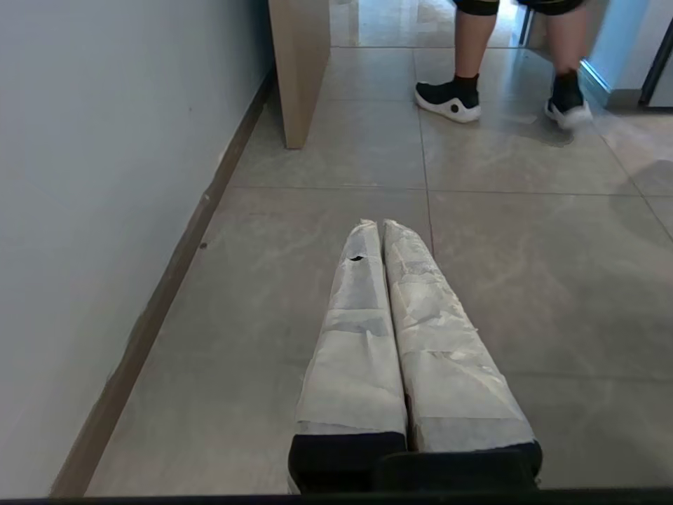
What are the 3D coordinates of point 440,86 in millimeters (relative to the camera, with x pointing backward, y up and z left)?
(-1674, 604, -379)

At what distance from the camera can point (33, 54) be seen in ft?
2.020

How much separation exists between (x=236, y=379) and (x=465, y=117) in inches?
48.23

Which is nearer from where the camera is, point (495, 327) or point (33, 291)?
point (33, 291)

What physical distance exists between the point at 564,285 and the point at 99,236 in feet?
3.167

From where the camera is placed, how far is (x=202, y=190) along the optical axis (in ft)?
4.040

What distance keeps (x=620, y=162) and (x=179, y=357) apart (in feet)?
4.554

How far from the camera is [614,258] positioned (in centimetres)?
109.8

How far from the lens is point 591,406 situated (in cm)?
81.7

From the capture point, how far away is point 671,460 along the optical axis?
0.741 metres

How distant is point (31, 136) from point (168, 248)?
0.441 meters

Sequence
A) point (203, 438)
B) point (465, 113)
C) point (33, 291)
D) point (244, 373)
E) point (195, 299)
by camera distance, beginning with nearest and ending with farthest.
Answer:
1. point (33, 291)
2. point (203, 438)
3. point (244, 373)
4. point (195, 299)
5. point (465, 113)

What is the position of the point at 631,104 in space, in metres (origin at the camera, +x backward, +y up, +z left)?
(-1.677, 0.547, -1.085)

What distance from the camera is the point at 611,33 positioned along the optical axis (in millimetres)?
1681

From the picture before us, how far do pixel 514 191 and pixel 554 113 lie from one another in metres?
0.421

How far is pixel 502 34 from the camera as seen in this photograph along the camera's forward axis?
2343 mm

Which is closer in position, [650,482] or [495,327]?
[650,482]

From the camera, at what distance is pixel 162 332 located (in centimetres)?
97.2

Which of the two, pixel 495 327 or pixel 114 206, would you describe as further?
pixel 495 327

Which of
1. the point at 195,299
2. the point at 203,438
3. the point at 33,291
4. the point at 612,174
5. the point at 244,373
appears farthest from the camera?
the point at 612,174

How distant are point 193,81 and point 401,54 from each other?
52.38 inches

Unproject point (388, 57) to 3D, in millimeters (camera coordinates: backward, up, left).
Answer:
(-2146, 908, -242)

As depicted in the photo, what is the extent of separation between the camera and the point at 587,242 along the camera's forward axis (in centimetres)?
114.4
